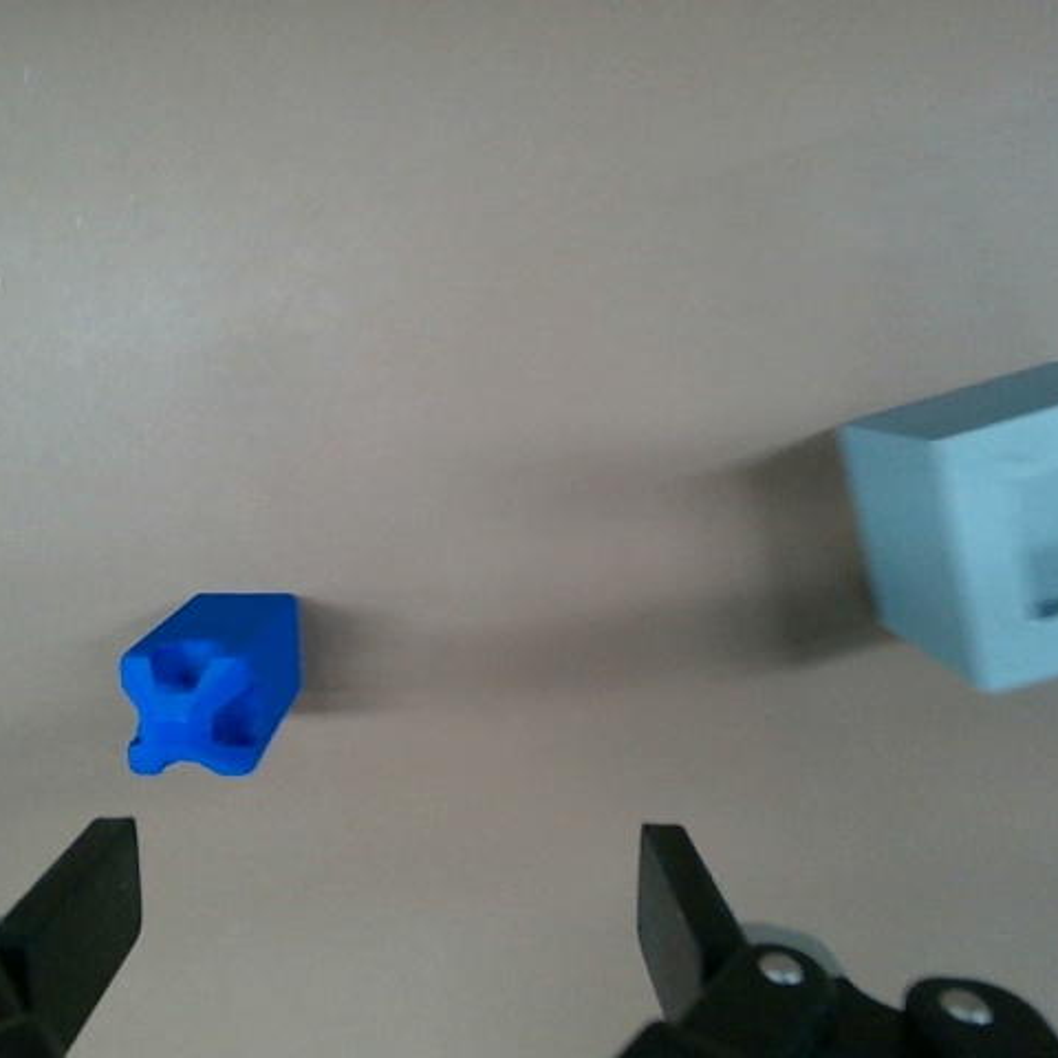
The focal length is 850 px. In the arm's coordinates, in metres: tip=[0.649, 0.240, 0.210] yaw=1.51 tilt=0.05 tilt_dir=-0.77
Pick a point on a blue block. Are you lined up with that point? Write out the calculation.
Blue block: pixel (1003, 490)
Spot straight below the gripper: (454, 569)
Gap right in the picture ≈ 0.183 m
Gap up in the picture ≈ 0.040 m
Picture right, in the arm's axes = (cos(yaw), sin(yaw)) = (cos(1.51), sin(1.51)) = (0.061, 0.998)
Picture up, in the arm's axes = (-sin(yaw), cos(yaw)) = (-0.998, 0.061)
Move = gap right × picture right + gap up × picture up = 0.183 × (0.061, 0.998) + 0.040 × (-0.998, 0.061) = (-0.029, 0.185) m
New position = tip + move = (0.649, 0.240) + (-0.029, 0.185) = (0.620, 0.425) m
Distance to move = √((-0.029)² + 0.185²) = 0.187 m
Lined up (within 0.02 m)? 0.187 ≥ 0.02, so no
